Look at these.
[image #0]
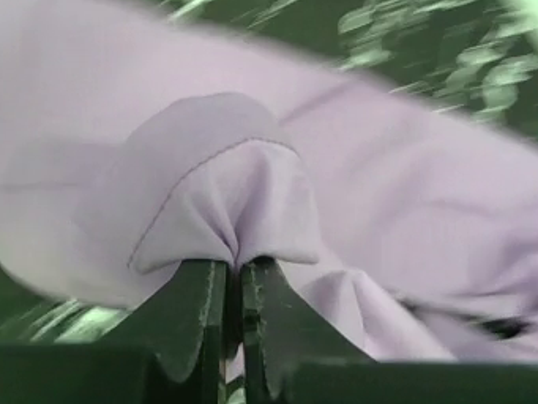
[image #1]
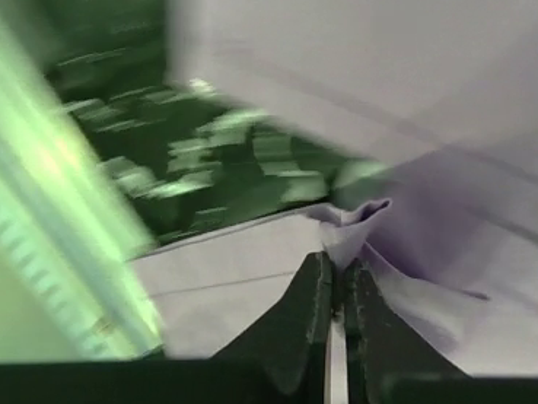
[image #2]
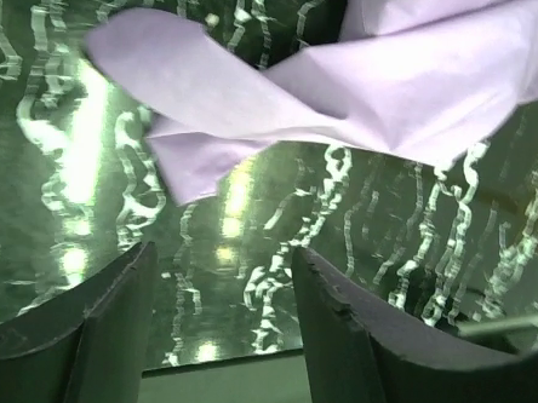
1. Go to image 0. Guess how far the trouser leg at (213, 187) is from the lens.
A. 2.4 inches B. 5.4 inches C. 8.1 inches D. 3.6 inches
B.
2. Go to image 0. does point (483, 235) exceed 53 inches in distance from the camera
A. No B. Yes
A.
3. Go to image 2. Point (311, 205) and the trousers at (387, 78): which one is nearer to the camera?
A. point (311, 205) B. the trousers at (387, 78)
B.
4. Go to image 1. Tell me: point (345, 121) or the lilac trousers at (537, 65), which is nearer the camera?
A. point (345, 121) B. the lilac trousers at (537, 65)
B.
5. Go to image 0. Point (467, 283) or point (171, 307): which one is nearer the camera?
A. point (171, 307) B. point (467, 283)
A.
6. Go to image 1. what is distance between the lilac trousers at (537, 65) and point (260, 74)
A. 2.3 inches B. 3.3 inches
B.
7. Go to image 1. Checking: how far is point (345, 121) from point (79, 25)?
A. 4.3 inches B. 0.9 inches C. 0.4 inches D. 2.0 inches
A.
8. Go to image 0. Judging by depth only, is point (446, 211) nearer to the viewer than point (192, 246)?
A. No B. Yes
A.
